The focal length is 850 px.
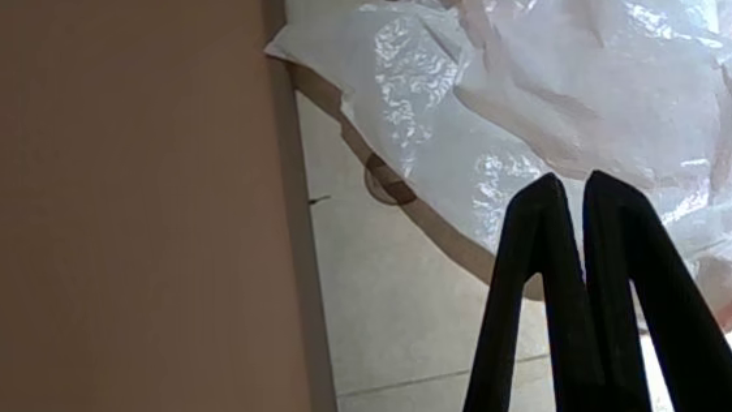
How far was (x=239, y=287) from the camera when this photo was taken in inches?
21.97

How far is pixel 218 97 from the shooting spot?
0.608 m

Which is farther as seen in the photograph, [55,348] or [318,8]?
[318,8]

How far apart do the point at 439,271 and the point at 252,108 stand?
7.96 inches

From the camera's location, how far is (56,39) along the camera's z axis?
41.9cm

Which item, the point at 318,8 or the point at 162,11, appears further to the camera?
the point at 318,8

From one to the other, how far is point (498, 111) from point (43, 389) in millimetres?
396

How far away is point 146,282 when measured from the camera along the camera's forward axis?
0.437 m

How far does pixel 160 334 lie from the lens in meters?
0.434

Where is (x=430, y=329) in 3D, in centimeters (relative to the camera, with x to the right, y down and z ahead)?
(5.2, 10.4, 71.3)

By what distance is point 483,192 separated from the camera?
65.8 centimetres

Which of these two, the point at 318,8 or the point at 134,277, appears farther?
the point at 318,8

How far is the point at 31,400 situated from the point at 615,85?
397 millimetres

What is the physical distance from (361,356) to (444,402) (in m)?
0.080

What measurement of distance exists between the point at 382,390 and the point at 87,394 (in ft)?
1.210

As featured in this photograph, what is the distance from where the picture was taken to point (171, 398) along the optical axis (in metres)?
0.429

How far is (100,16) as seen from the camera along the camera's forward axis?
1.484ft

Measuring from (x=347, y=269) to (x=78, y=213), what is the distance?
0.370 metres

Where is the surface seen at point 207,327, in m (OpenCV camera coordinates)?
(-0.088, 0.069, 0.495)

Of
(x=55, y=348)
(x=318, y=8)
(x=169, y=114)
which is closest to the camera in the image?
(x=55, y=348)

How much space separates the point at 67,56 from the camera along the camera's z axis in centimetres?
42.2

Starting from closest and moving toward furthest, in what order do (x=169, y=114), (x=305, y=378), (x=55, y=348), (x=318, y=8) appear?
(x=55, y=348)
(x=169, y=114)
(x=305, y=378)
(x=318, y=8)

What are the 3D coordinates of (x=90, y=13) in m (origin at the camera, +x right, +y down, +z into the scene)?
(-0.133, -0.093, 0.446)
